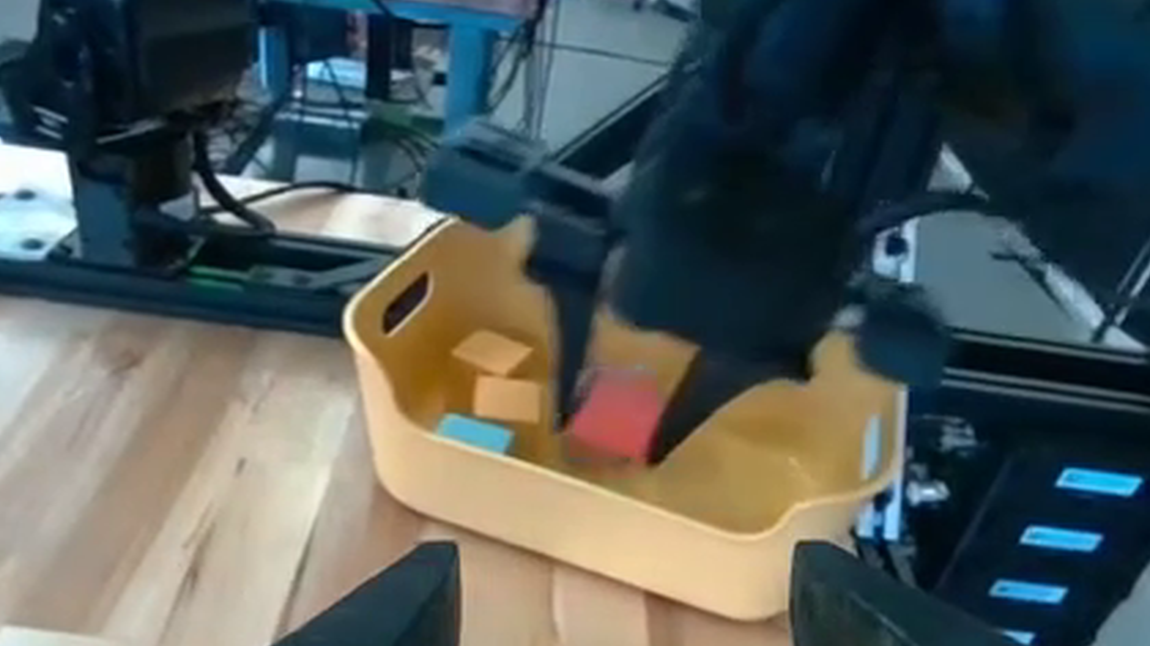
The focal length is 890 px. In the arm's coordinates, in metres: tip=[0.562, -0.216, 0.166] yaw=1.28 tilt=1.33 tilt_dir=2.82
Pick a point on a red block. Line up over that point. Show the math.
Red block: at (622, 420)
Where the gripper would land: below the picture
Gap right in the picture ~ 0.032 m
Gap up in the picture ~ 0.215 m
Picture right, in the arm's axes = (cos(yaw), sin(yaw)) = (cos(1.28), sin(1.28)) = (0.287, 0.958)
Picture up, in the arm's axes = (-sin(yaw), cos(yaw)) = (-0.958, 0.287)
Move = gap right * picture right + gap up * picture up = 0.032 * (0.287, 0.958) + 0.215 * (-0.958, 0.287) = (-0.197, 0.092) m
Target = tip + move = (0.562, -0.216) + (-0.197, 0.092) = (0.365, -0.124) m
Length of the move = sqrt((-0.197)**2 + 0.092**2) = 0.217 m
Already lined up (within 0.02 m)? 0.217 >= 0.02, so no
